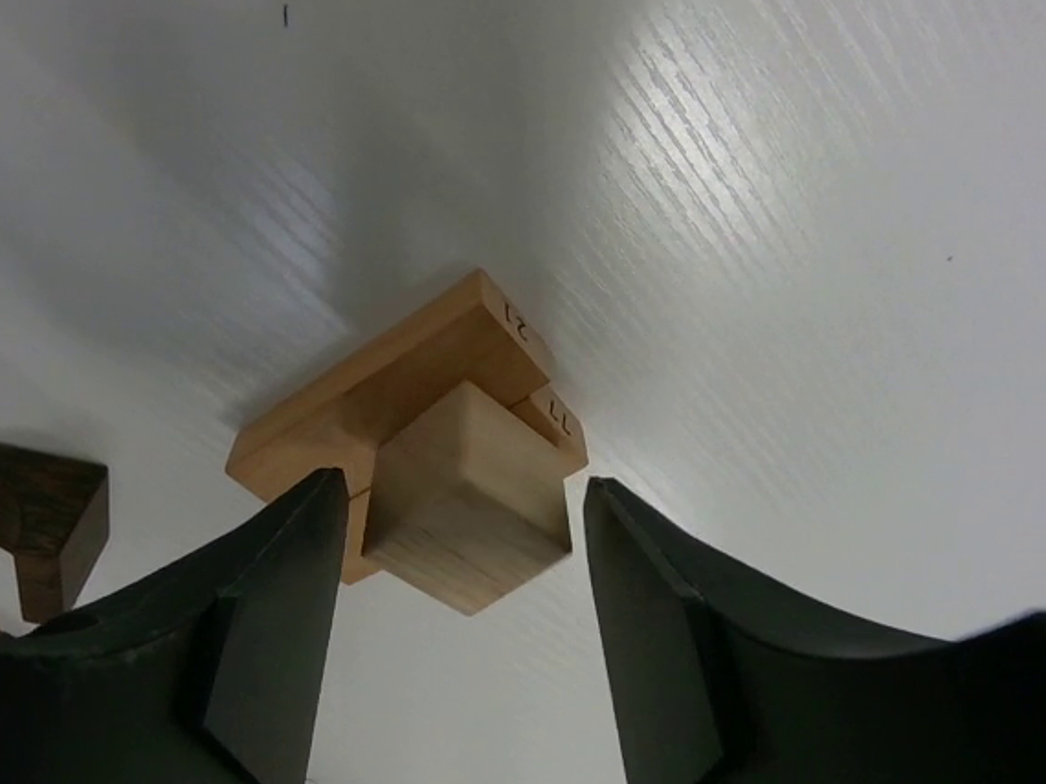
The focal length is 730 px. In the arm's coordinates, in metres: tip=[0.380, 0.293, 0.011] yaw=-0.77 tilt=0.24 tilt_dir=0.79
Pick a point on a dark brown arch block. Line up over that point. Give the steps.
Dark brown arch block: at (28, 504)
Going straight down, the gripper lands at: (458, 490)
Offset right in the image: about -0.102 m
Offset up in the image: about -0.017 m
Image right, in the arm's axes = (cos(yaw), sin(yaw)) = (cos(-0.77), sin(-0.77)) = (0.718, -0.696)
Image up, in the arm's axes = (-sin(yaw), cos(yaw)) = (0.696, 0.718)
Move = offset right * image right + offset up * image up = -0.102 * (0.718, -0.696) + (-0.017) * (0.696, 0.718) = (-0.085, 0.059) m
Goal = tip + move = (0.380, 0.293) + (-0.085, 0.059) = (0.295, 0.352) m
Distance to move = sqrt((-0.085)^2 + 0.059^2) = 0.103 m
Lined up before the move (within 0.02 m)? 0.103 >= 0.02, so no
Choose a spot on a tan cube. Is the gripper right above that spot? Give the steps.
Tan cube: at (468, 515)
Going straight down, the gripper lands at: (458, 490)
Offset right in the image: about 0.002 m
Offset up in the image: about 0.008 m (measured in the arm's xy plane; from this camera angle, the point appears below the landing spot)
Image right, in the arm's axes = (cos(yaw), sin(yaw)) = (cos(-0.77), sin(-0.77)) = (0.718, -0.696)
Image up, in the arm's axes = (-sin(yaw), cos(yaw)) = (0.696, 0.718)
Move = offset right * image right + offset up * image up = 0.002 * (0.718, -0.696) + 0.008 * (0.696, 0.718) = (0.007, 0.004) m
Goal = tip + move = (0.380, 0.293) + (0.007, 0.004) = (0.387, 0.297) m
Distance to move = sqrt(0.007^2 + 0.004^2) = 0.008 m
Lined up (within 0.02 m)? 0.008 < 0.02, so yes
